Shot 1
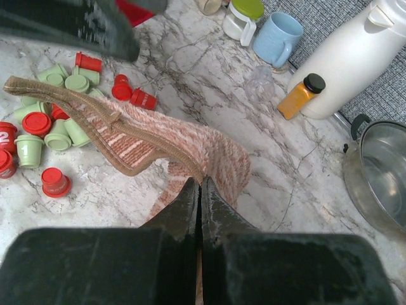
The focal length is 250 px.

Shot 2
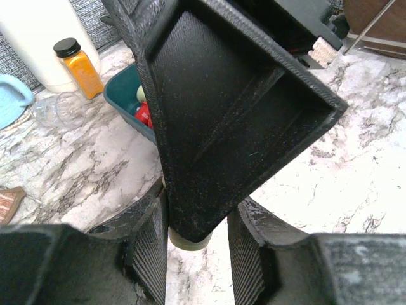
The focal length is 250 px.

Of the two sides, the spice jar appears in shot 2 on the left.
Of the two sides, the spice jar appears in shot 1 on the right.
